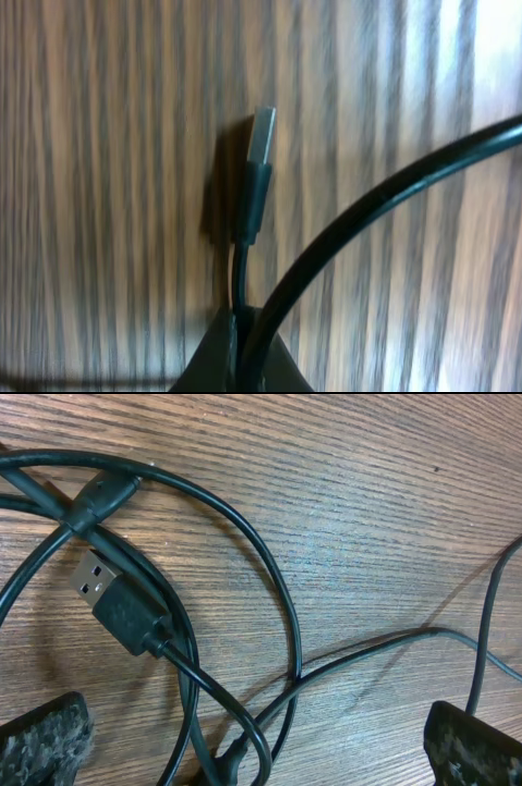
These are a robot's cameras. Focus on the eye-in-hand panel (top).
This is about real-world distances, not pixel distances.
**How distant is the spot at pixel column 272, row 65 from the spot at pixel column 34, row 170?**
They're about 6.6 cm apart.

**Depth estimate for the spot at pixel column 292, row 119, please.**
9.0 cm from the camera.

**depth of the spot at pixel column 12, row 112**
Roughly 8.4 cm from the viewpoint.

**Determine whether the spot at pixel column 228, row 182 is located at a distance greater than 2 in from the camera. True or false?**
true

